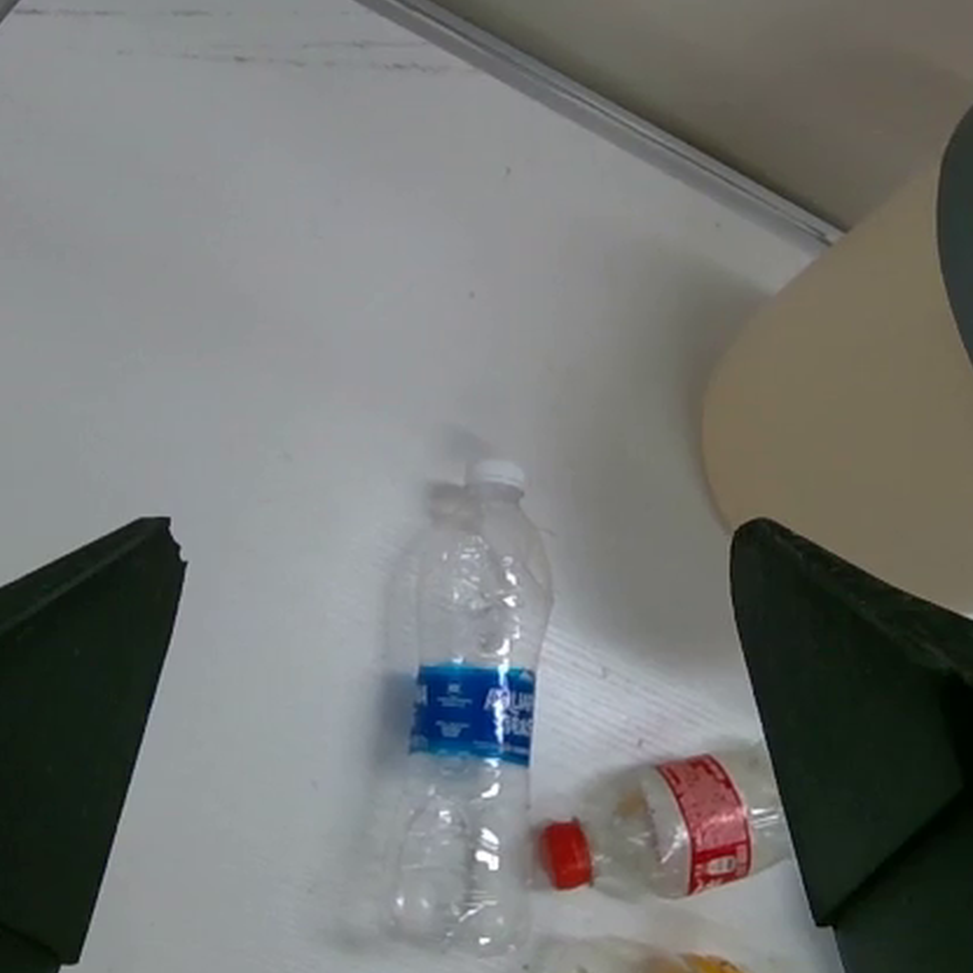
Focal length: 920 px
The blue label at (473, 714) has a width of 5 cm.
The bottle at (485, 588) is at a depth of 45 cm.
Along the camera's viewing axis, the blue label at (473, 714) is 41 cm out.
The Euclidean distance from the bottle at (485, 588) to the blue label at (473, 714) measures 7 cm.
